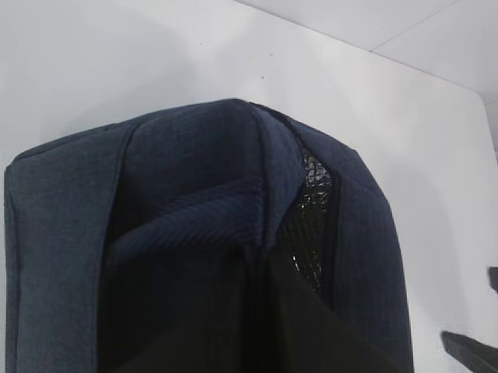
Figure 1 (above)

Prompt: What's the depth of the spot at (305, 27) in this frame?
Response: About 489 mm.

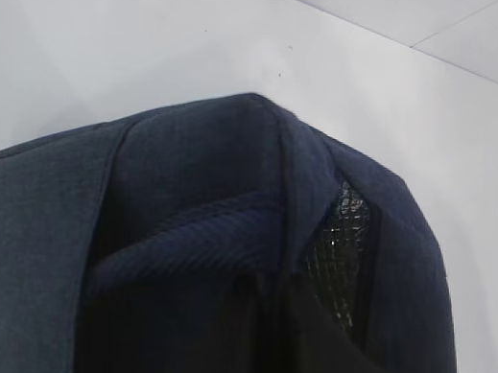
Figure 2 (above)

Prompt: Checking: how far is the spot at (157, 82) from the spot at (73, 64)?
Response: About 60 mm.

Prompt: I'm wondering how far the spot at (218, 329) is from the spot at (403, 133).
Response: About 470 mm.

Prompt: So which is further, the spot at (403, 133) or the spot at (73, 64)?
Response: The spot at (403, 133).

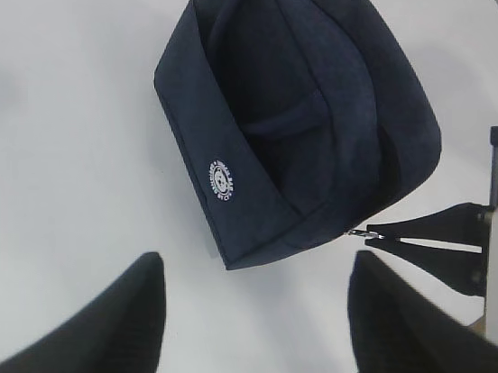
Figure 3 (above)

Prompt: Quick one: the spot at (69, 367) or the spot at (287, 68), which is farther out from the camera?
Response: The spot at (287, 68).

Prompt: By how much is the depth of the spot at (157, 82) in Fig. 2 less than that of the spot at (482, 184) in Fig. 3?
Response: 207 mm.

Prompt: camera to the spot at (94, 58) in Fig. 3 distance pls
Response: About 437 mm.

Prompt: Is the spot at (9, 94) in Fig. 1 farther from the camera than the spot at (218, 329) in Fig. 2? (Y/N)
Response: Y.

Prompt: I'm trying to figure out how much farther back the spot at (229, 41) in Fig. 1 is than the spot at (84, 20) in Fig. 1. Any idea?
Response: About 87 mm.

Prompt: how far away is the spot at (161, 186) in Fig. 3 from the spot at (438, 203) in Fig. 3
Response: About 325 mm.

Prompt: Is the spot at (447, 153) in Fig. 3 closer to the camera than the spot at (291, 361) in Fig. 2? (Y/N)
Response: N.

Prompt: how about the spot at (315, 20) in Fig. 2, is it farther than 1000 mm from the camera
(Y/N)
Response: N.

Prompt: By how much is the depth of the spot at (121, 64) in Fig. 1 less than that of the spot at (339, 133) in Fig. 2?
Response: 124 mm.

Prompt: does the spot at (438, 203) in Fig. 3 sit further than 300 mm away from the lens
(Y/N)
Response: Y.

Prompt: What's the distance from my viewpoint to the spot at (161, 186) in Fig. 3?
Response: About 420 mm.

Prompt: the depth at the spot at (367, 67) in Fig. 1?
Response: About 551 mm.

